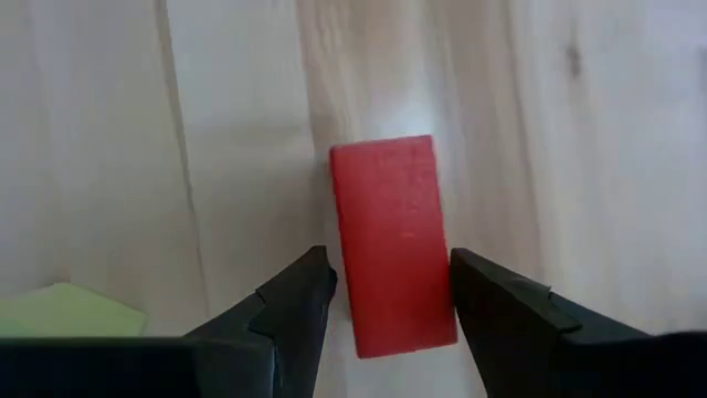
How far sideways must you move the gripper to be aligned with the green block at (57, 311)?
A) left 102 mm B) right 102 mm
A) left 102 mm
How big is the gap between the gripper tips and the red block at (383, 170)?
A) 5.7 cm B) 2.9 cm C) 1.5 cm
B) 2.9 cm
